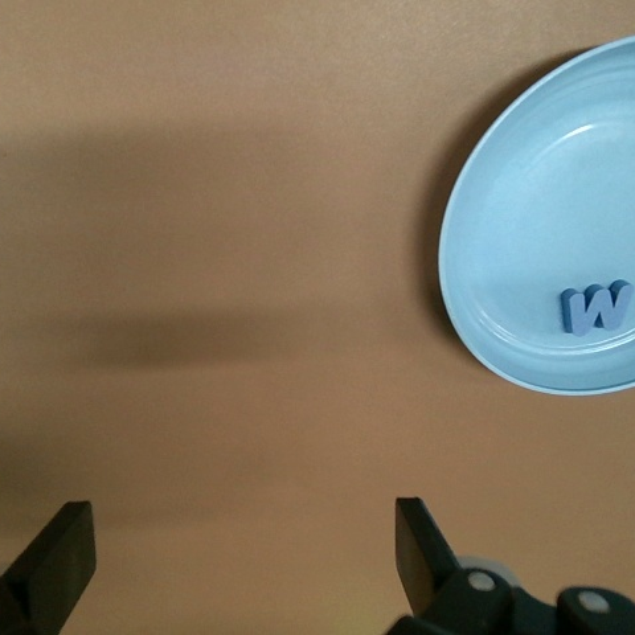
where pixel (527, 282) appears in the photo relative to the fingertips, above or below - above
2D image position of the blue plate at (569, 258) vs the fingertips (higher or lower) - higher
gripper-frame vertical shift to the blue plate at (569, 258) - up 3.1 in
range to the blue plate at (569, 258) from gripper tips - 9.6 in
